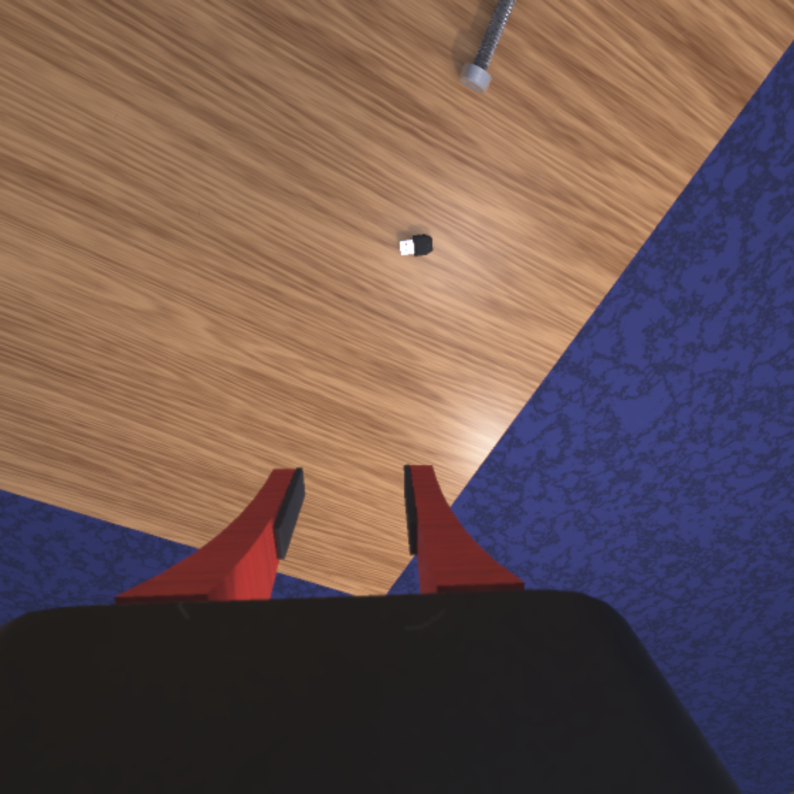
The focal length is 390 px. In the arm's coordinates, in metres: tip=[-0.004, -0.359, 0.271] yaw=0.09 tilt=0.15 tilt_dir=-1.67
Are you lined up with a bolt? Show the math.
Bolt: at (487, 50)
Spot straight below the gripper: (381, 280)
Offset right in the picture ≈ 0.080 m
Offset up in the picture ≈ 0.165 m
Picture right, in the arm's axes = (cos(yaw), sin(yaw)) = (cos(0.09), sin(0.09)) = (0.996, 0.090)
Picture up, in the arm's axes = (-sin(yaw), cos(yaw)) = (-0.090, 0.996)
Move = offset right × picture right + offset up × picture up = 0.080 × (0.996, 0.090) + 0.165 × (-0.090, 0.996) = (0.065, 0.172) m
New position = tip + move = (-0.004, -0.359) + (0.065, 0.172) = (0.061, -0.187) m
Length of the move = √(0.065² + 0.172²) = 0.184 m
Lined up (within 0.02 m)? 0.184 ≥ 0.02, so no
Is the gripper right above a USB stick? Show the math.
USB stick: at (417, 245)
Spot straight below the gripper: (381, 280)
Offset right in the picture ≈ 0.034 m
Offset up in the picture ≈ 0.032 m
Picture right, in the arm's axes = (cos(yaw), sin(yaw)) = (cos(0.09), sin(0.09)) = (0.996, 0.090)
Picture up, in the arm's axes = (-sin(yaw), cos(yaw)) = (-0.090, 0.996)
Move = offset right × picture right + offset up × picture up = 0.034 × (0.996, 0.090) + 0.032 × (-0.090, 0.996) = (0.031, 0.035) m
New position = tip + move = (-0.004, -0.359) + (0.031, 0.035) = (0.027, -0.324) m
Length of the move = √(0.031² + 0.035²) = 0.047 m
Lined up (within 0.02 m)? 0.047 ≥ 0.02, so no
